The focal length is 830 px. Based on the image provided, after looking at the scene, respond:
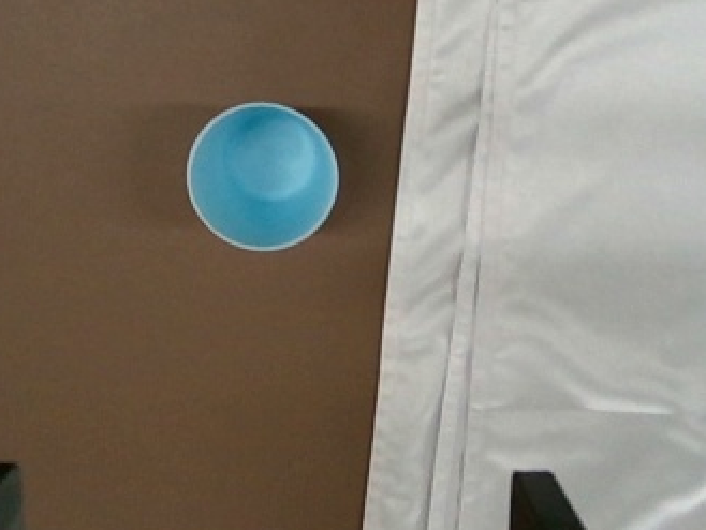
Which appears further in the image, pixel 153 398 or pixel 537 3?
pixel 153 398

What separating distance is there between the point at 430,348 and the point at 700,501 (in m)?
0.206

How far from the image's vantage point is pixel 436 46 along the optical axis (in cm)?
48.6

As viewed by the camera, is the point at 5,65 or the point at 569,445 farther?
the point at 569,445

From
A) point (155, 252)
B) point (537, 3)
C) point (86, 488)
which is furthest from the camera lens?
point (86, 488)

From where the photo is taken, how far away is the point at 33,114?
19.27 inches

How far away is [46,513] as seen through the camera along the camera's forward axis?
551 millimetres

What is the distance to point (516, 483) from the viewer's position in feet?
0.513

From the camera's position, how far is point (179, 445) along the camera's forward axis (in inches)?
21.35

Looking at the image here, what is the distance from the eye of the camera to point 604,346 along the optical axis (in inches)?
20.96

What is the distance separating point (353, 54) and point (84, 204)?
0.616 ft

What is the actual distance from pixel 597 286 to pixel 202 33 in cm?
28.6

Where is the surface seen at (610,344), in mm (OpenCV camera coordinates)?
(161, 49, 532)

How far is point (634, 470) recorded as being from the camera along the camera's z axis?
55.3 centimetres

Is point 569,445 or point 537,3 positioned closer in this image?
point 537,3

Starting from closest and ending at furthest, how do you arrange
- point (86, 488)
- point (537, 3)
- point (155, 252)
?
point (537, 3), point (155, 252), point (86, 488)

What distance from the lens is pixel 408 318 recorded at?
52.5 centimetres

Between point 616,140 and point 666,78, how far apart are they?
1.82 inches

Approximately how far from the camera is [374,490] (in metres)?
0.552

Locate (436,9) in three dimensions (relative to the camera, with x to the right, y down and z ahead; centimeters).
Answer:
(4.9, -15.0, 48.1)

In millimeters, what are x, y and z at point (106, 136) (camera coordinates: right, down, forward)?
(-150, -78, 494)

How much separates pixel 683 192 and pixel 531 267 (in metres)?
0.102

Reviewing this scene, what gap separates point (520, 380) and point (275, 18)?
0.271m
